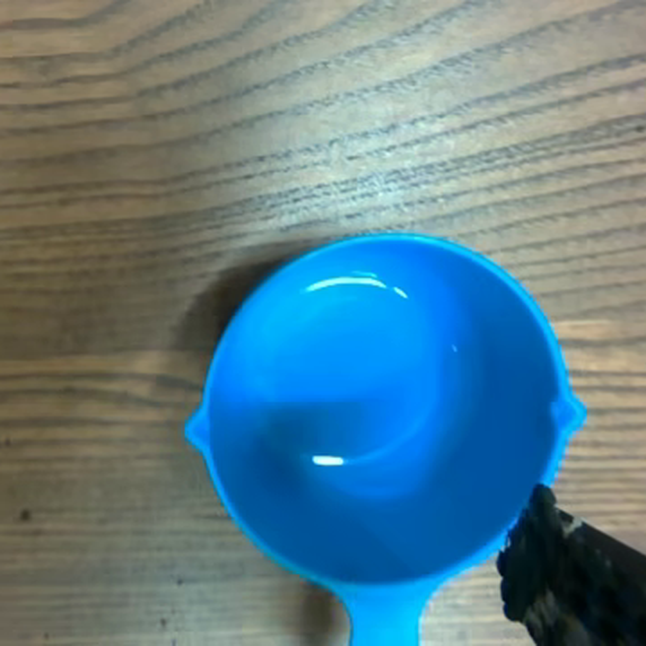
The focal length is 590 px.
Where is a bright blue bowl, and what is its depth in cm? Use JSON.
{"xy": [388, 419], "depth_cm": 18.2}
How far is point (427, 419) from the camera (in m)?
0.180
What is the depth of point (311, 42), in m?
0.168
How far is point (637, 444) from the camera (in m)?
0.190
